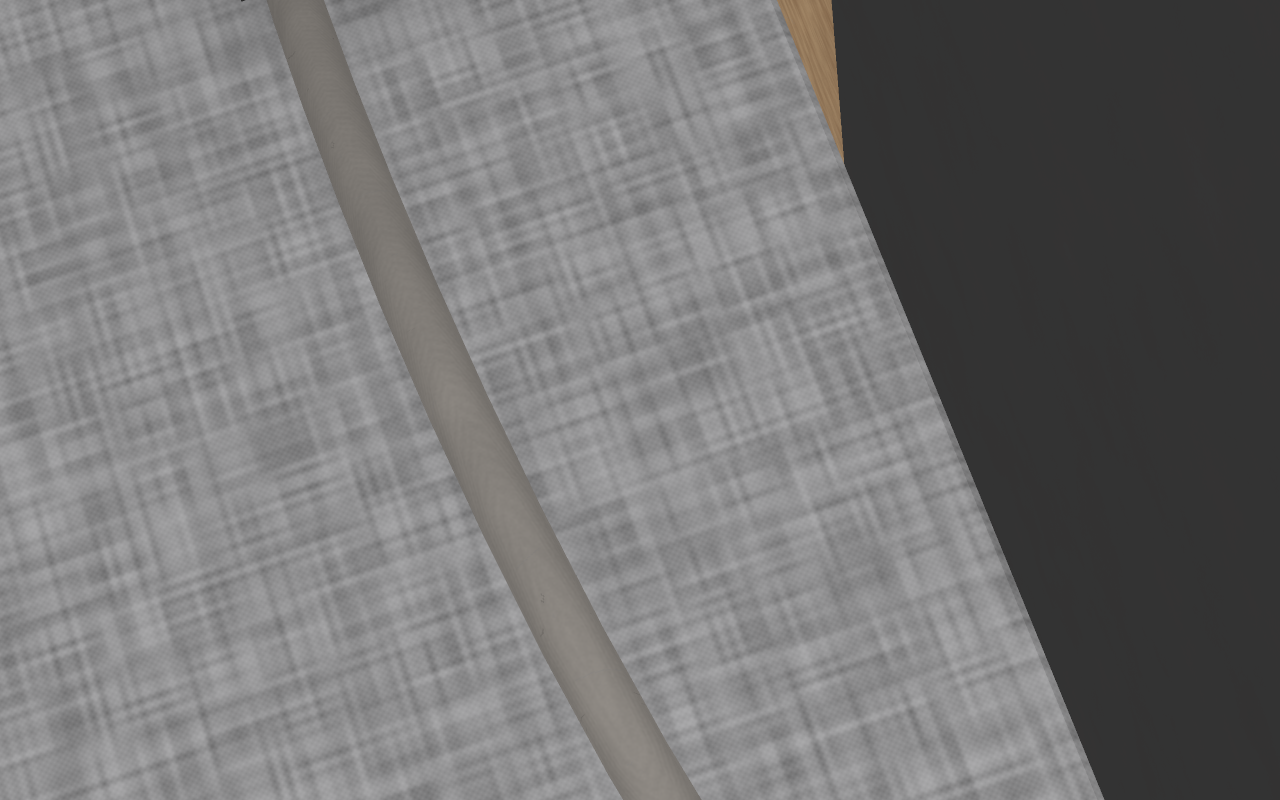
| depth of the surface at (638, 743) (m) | 0.583 |
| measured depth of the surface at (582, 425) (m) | 0.886 |
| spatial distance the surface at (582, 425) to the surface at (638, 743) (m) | 0.308 |
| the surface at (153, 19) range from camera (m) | 0.950 |
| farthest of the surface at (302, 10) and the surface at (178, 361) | surface at (178, 361) |
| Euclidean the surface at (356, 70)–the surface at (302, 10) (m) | 0.233 |
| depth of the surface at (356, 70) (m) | 0.937 |
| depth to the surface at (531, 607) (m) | 0.597 |
